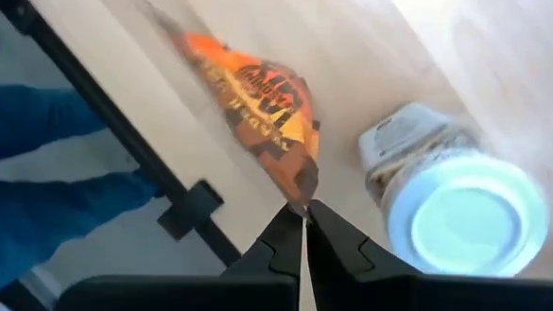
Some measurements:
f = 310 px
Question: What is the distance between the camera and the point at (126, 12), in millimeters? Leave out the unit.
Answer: 204

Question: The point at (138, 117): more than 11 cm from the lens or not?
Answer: Yes

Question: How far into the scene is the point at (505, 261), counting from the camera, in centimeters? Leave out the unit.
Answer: 9.1

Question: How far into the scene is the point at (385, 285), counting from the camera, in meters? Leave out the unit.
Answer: 0.046

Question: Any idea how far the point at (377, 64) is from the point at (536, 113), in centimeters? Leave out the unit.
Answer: 9.1

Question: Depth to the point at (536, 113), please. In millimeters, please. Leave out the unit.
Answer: 171

